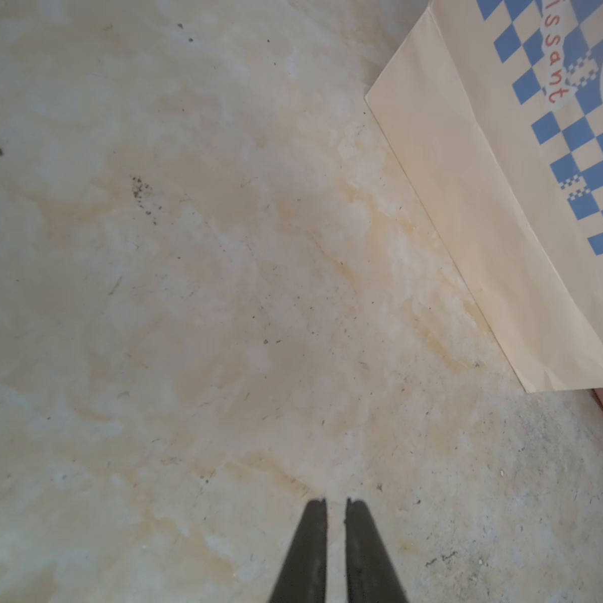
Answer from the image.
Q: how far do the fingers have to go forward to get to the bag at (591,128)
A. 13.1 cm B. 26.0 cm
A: A.
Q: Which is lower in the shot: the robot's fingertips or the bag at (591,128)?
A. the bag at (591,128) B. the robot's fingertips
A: B.
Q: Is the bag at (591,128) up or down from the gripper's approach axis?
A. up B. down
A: A.
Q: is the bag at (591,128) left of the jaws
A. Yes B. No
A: B.
